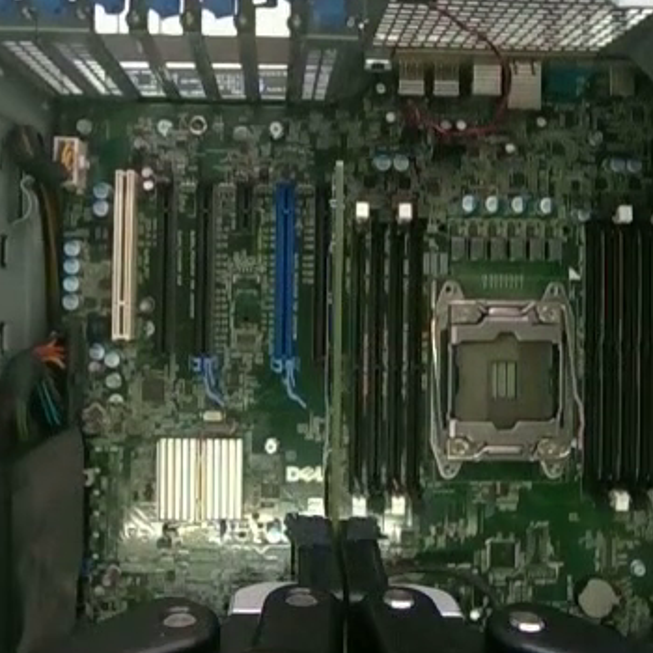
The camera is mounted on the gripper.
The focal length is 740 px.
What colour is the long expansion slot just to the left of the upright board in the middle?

The slot is blue.

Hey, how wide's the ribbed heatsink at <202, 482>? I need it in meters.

0.044

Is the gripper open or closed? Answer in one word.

Closed

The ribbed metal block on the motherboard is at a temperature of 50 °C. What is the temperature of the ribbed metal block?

50 °C

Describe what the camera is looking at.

The view looks down on a green computer motherboard inside a metal case, with a processor socket on the right between banks of memory slots. Expansion slots and a silver ribbed heatsink are on the left. Black gripper parts show along the bottom edge.

